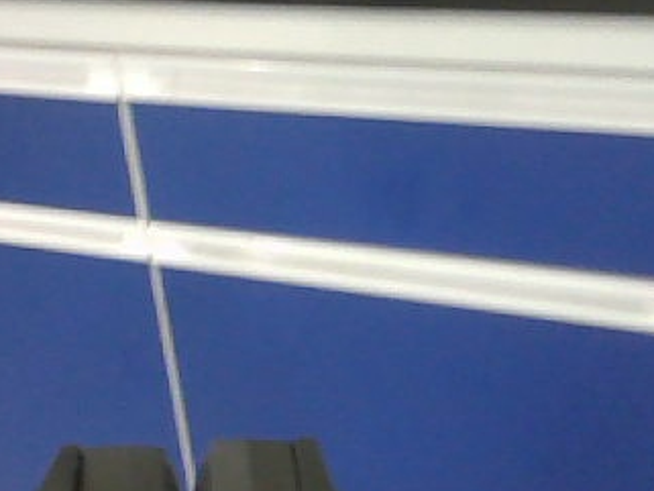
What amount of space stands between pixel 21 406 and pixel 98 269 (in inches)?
8.15

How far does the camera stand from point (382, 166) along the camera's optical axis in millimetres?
669

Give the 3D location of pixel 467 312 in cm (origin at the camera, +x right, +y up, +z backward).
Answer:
(9.7, -4.7, -71.9)

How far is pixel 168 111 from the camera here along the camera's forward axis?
0.69 m

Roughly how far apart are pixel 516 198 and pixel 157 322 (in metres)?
0.31

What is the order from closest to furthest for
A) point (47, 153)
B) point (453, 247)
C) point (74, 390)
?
point (453, 247) → point (47, 153) → point (74, 390)

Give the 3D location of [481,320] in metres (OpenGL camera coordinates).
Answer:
(0.106, -0.053, -0.719)

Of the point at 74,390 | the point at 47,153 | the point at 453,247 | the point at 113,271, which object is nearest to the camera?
the point at 453,247

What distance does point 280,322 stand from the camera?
2.528ft

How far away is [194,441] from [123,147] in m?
0.30

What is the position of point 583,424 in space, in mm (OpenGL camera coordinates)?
(181, -128, -749)

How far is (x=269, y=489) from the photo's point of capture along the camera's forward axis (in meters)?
0.10

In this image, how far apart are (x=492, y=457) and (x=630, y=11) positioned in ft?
1.20

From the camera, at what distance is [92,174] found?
29.15 inches

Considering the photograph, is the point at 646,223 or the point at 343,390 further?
the point at 343,390

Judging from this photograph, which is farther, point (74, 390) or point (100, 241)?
point (74, 390)

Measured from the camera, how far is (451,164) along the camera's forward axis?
654 millimetres

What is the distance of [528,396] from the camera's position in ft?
2.45

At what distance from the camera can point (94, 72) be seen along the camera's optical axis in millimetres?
686

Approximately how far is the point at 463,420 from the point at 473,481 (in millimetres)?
65

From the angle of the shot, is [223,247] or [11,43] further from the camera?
[223,247]

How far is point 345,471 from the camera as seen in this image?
849 mm

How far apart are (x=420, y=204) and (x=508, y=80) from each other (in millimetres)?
106
